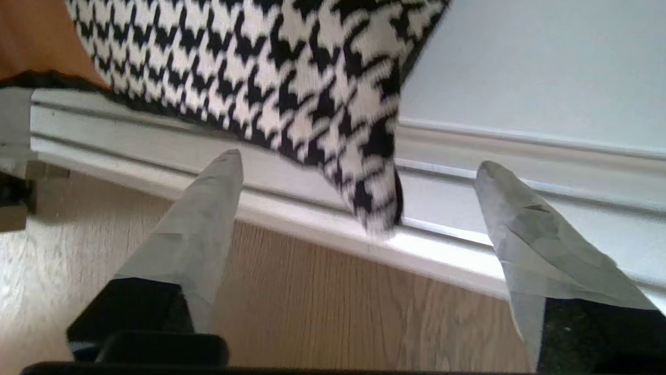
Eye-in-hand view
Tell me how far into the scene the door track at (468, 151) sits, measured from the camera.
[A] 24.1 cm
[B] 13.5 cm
[A] 24.1 cm
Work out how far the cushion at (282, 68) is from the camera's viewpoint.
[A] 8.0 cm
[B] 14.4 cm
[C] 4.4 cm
[B] 14.4 cm
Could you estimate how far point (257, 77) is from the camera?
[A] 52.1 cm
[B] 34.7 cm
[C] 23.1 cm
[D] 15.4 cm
[D] 15.4 cm
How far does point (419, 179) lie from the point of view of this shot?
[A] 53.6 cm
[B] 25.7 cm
[B] 25.7 cm
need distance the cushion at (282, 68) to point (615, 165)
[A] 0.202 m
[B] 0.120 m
[A] 0.202 m
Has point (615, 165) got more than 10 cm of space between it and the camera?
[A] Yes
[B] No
[A] Yes
